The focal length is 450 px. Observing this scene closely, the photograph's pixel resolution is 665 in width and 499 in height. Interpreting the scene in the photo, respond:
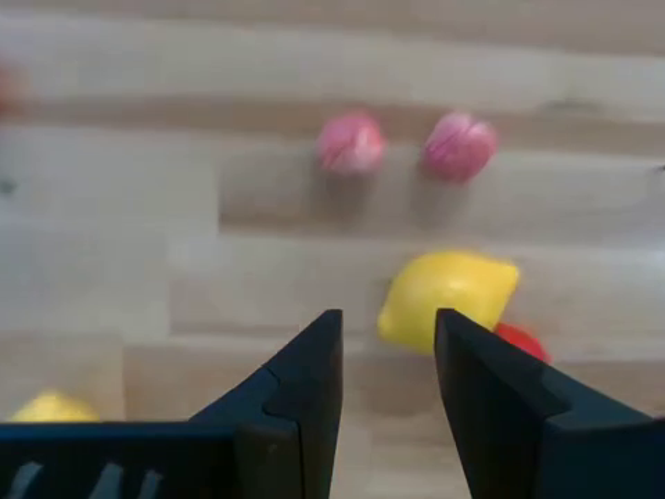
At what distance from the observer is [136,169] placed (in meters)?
0.201

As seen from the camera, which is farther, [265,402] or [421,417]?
[421,417]

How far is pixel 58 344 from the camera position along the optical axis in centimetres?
21.2

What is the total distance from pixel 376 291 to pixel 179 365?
3.92 inches

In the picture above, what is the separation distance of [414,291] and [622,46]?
5.90 inches

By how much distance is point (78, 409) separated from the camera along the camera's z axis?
20.6 cm

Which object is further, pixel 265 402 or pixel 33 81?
pixel 33 81

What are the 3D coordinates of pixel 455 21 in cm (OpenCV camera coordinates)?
(5.4, -10.0, 19.5)

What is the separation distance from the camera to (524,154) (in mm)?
206

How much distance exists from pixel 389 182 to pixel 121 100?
0.122m

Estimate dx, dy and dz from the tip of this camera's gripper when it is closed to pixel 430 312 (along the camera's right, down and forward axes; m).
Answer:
(0.024, 0.006, 0.069)

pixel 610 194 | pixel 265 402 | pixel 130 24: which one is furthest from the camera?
pixel 610 194

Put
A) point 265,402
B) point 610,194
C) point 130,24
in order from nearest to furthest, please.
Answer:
1. point 265,402
2. point 130,24
3. point 610,194

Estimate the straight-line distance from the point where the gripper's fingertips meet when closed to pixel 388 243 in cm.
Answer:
10.5

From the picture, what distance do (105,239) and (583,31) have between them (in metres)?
0.235

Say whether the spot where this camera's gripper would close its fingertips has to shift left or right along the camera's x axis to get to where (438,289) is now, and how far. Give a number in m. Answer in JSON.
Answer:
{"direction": "right", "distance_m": 0.027}

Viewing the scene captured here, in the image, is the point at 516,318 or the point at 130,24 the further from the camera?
the point at 516,318

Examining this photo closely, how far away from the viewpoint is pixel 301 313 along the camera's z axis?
0.704 ft

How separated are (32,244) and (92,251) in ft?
0.084

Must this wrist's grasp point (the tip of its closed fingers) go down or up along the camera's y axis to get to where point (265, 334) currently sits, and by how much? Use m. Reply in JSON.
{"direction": "down", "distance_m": 0.022}

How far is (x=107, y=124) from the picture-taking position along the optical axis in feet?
0.646

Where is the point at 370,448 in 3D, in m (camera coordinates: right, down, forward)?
(0.020, 0.101, 0.228)

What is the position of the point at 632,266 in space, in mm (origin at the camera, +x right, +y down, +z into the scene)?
(150, 9, 217)

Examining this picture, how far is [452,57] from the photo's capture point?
0.649 feet

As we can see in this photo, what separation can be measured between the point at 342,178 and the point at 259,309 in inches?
2.85

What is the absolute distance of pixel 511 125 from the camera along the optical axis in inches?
8.03

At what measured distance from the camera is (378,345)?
0.718 feet
